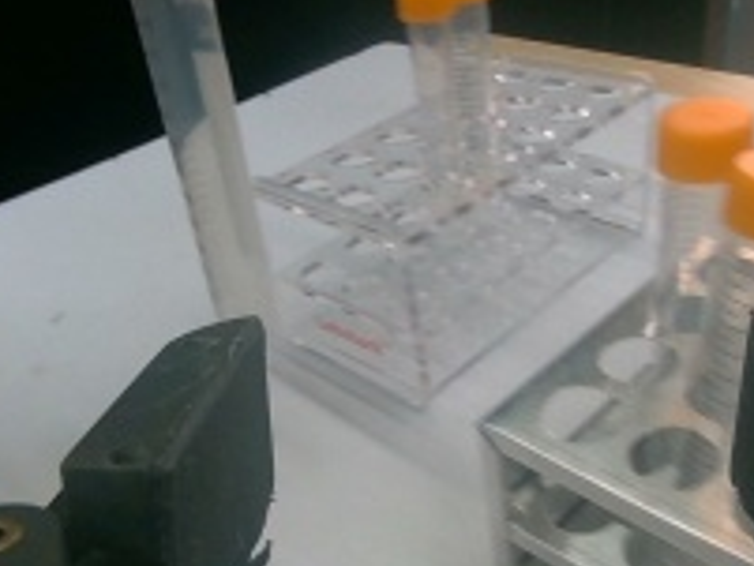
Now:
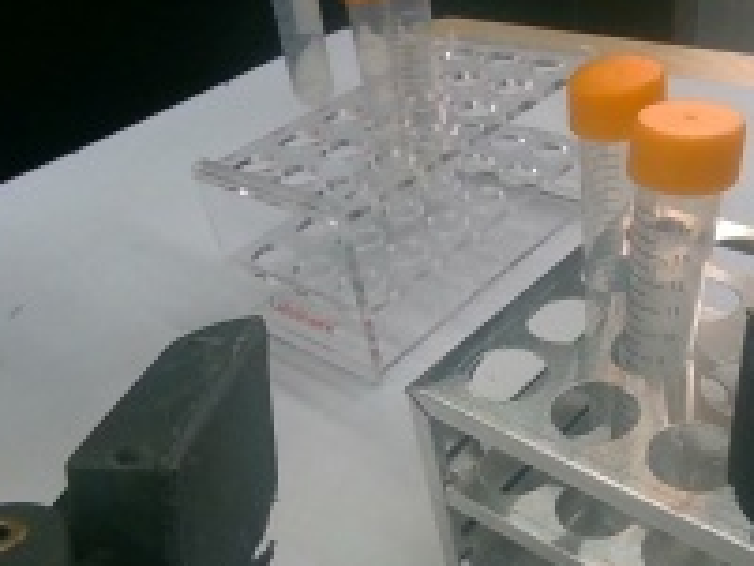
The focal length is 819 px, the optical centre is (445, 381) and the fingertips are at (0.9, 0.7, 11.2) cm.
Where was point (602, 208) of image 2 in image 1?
[681, 247]
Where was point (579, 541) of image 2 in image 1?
out of view
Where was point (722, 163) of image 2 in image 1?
out of view
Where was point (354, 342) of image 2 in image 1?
[403, 365]
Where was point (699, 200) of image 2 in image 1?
out of view
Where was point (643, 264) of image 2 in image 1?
[728, 309]
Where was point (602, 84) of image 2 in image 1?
[691, 125]
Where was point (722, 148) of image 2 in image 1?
out of view
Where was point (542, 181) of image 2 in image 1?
[593, 208]
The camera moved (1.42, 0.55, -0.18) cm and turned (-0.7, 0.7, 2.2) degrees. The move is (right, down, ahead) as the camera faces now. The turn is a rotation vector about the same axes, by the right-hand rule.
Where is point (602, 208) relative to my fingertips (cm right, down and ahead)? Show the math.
Same point in image 1: (681, 247)
Lens distortion: small
Corrected for the turn = (681, 247) rotated by (0.7, -0.7, -2.2) degrees = (665, 228)
Shift in x = 665 - 602 = 63 px
Pixels from centre = 665 - 445 = 220 px
Depth = (focal length * move right - pixels from centre * move ahead) / shift = (819 * 1.42 - 220 * (-0.18)) / 63 = (1162.98 - (-39.6)) / 63 = 1202.58 / 63 = 19.1 cm
Right of the camera = (x - centre x) * depth / focal length = (602 - 445) * 19.1 / 819 = 3.7 cm
Down from the camera = (y - centre y) * depth / focal length = (208 - 381) * 19.1 / 819 = -4.0 cm
From the fingertips = (right, down, depth) - fingertips = (3.7, -4.0, 19.1) - (0.9, 0.7, 11.2) = (2.8, -4.7, 7.9) cm
Between the fingers? no
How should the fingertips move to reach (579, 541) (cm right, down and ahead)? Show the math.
Same point in image 1: out of view, so can't triangulate
Depth by eye: about 18.7 cm
Right of the camera = (x - centre x) * depth / focal length = (579 - 445) * 18.7 / 819 = 3.1 cm
Down from the camera = (y - centre y) * depth / focal length = (541 - 381) * 18.7 / 819 = 3.7 cm
From the fingertips = (right, down, depth) - fingertips = (3.1, 3.7, 18.7) - (0.9, 0.7, 11.2) = (2.2, 3.0, 7.5) cm
Between the fingers? no
